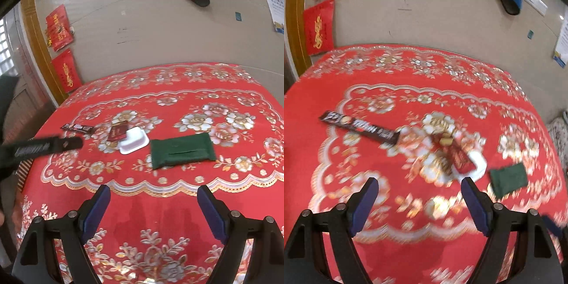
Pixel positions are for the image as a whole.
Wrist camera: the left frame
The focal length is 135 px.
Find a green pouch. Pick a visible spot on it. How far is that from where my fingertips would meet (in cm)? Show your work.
Where the fingertips would meet: at (153, 187), depth ≈ 12.9 cm
Green pouch: at (182, 150), depth ≈ 19.4 cm
Forward = object depth - fingertip depth = 19.4 - 12.9 = 6.5 cm
Right of the fingertips ≈ 4.2 cm
Down from the fingertips ≈ -3.6 cm
Distance = √(forward² + right² + down²) = √(6.5² + 4.2² + (-3.6)²) = 8.5 cm
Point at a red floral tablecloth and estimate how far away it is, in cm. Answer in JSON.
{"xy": [171, 210], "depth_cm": 15.2}
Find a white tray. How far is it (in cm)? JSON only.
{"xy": [134, 141], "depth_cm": 21.7}
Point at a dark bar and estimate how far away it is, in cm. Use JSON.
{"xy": [77, 128], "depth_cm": 29.7}
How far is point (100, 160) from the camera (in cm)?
22.7
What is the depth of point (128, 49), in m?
0.50
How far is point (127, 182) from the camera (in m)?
0.19
